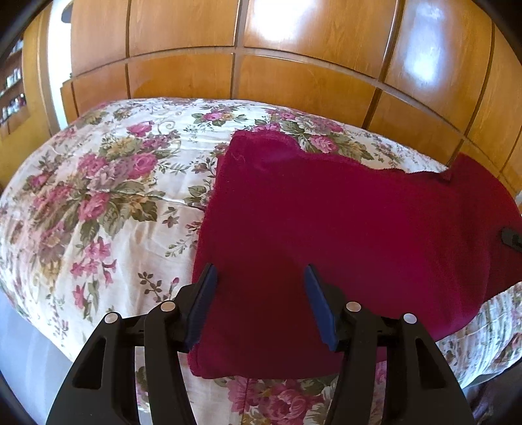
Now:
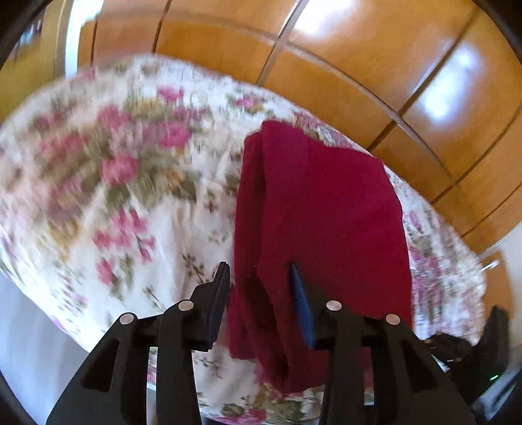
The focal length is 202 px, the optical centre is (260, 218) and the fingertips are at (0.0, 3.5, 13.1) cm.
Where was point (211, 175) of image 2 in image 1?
[174, 191]
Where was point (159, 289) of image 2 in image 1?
[118, 308]
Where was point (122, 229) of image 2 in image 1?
[91, 257]
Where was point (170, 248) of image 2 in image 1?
[128, 268]
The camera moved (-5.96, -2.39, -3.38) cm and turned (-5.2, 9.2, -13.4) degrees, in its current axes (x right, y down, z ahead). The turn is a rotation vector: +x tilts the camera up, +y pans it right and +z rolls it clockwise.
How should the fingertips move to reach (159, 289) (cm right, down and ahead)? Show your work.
Same point in image 1: (118, 308)
Lens distortion: too large to triangulate
Estimated depth ≈ 13.3 cm
Right of the camera ≈ -7.7 cm
Down from the camera ≈ 5.4 cm
Offset = (right, down, depth) - fingertips = (-7.7, 5.4, 13.3) - (0.0, 3.5, 13.1) = (-7.7, 1.9, 0.2) cm
Would closing now pinch that exact spot? no
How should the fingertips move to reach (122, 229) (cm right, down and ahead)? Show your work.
Same point in image 1: (91, 257)
Lens distortion: too large to triangulate
Estimated depth ≈ 14.2 cm
Right of the camera ≈ -11.8 cm
Down from the camera ≈ 0.8 cm
Offset = (right, down, depth) - fingertips = (-11.8, 0.8, 14.2) - (0.0, 3.5, 13.1) = (-11.8, -2.7, 1.1) cm
Would closing now pinch that exact spot? no
